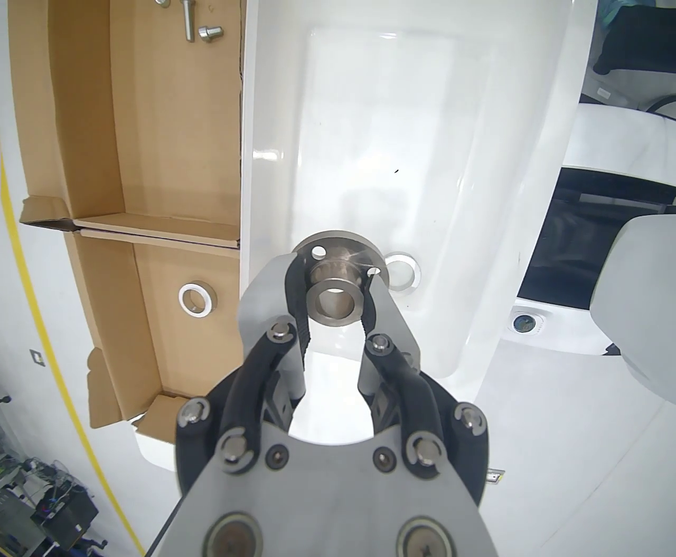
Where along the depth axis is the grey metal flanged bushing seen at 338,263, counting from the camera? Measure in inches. About 4.8 inches.
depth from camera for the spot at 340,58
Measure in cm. It's 22.9 centimetres away.
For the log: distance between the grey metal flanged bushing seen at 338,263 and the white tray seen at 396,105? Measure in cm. 20.4 centimetres
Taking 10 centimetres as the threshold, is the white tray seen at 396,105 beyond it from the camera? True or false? True
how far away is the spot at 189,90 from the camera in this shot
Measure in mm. Approximately 263 millimetres.
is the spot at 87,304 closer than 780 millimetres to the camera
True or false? True
